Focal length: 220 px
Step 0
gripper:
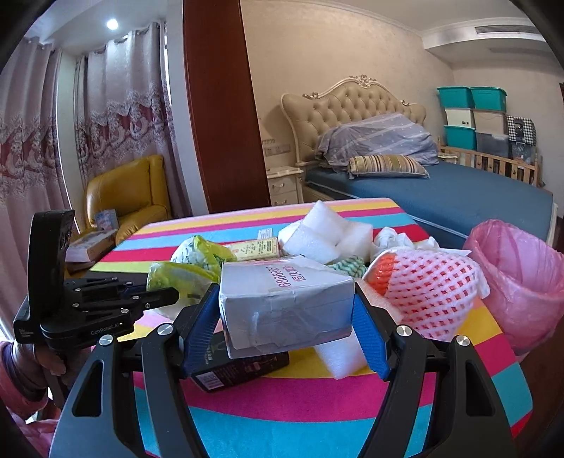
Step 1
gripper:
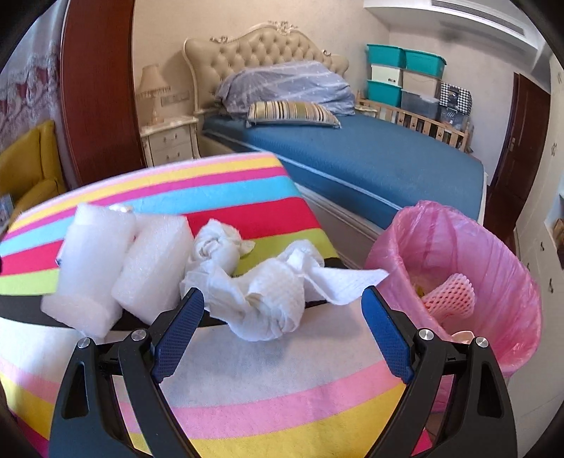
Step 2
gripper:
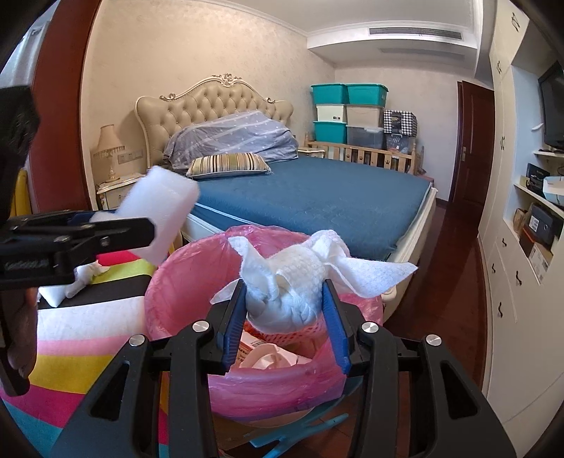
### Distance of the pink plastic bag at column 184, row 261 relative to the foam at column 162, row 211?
11.4 centimeters or so.

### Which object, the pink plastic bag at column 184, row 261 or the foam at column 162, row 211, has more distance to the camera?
My answer is the pink plastic bag.

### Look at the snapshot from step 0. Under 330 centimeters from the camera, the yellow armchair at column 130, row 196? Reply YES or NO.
YES.

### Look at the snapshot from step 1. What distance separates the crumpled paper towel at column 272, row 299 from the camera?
It's roughly 11.7 centimeters from the lens.

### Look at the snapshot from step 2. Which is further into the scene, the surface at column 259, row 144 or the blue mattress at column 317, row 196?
The surface at column 259, row 144 is more distant.

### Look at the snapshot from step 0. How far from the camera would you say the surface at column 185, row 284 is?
About 19.8 centimeters.

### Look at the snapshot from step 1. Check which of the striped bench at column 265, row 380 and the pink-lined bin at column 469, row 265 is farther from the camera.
The pink-lined bin.

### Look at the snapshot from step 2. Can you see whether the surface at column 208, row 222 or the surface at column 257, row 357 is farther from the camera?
The surface at column 208, row 222 sits farther back.

